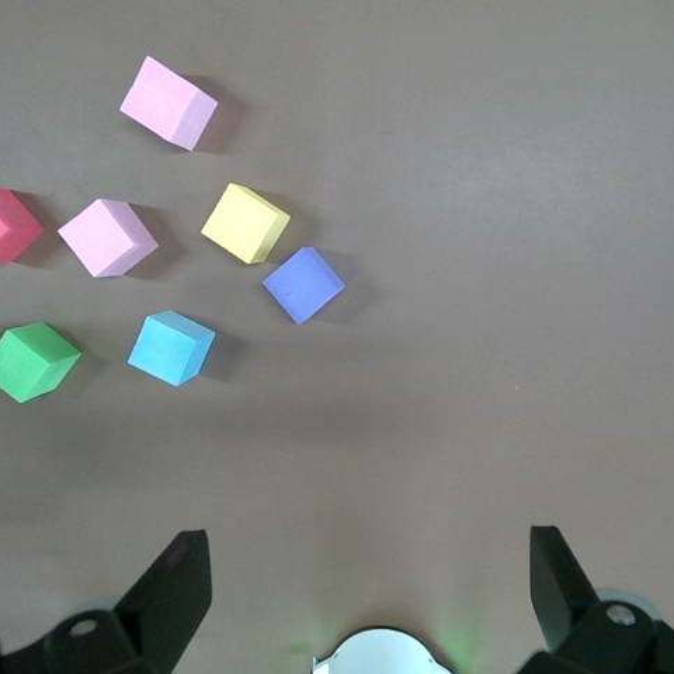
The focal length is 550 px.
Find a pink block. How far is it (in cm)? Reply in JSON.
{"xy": [164, 101], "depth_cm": 55.4}
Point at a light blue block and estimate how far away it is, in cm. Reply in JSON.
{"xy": [173, 344], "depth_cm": 59.9}
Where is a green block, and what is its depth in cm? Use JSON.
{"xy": [30, 361], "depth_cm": 60.2}
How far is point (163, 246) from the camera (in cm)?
63.9
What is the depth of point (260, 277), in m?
0.642
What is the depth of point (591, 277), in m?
0.631
